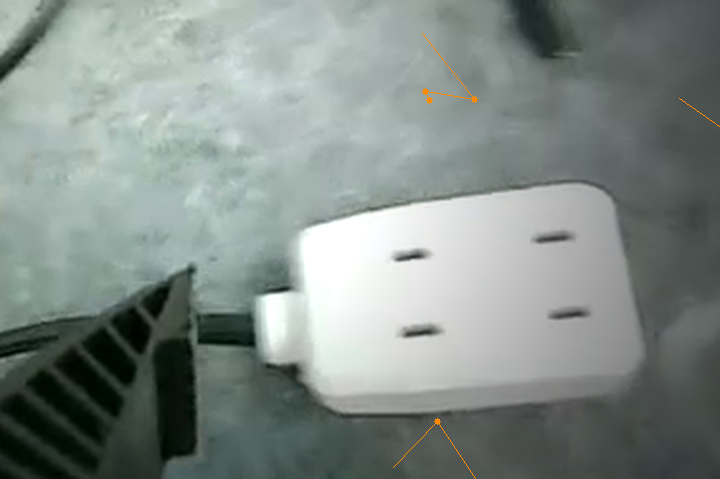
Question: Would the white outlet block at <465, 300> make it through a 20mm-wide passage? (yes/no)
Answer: no

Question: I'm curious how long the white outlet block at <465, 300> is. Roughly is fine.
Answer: Probably 58mm.

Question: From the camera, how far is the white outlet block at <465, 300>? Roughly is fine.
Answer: Its depth is about 173mm.

